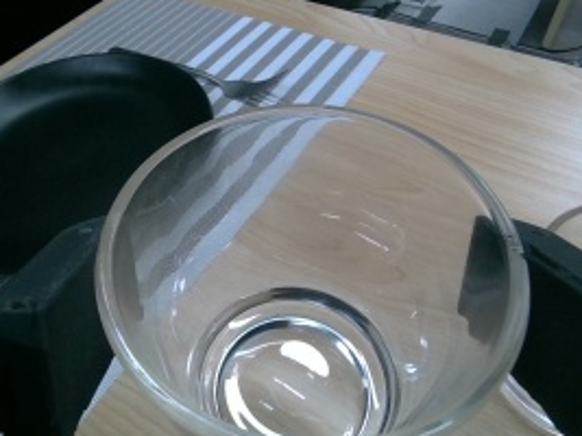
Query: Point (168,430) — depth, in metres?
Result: 0.225 m.
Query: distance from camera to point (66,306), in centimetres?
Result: 6.9 cm.
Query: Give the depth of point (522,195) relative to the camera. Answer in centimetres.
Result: 30.7 cm.
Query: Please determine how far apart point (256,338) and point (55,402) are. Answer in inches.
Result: 2.7 in.
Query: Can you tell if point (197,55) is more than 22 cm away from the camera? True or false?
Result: True.
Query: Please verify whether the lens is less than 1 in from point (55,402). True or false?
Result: False.
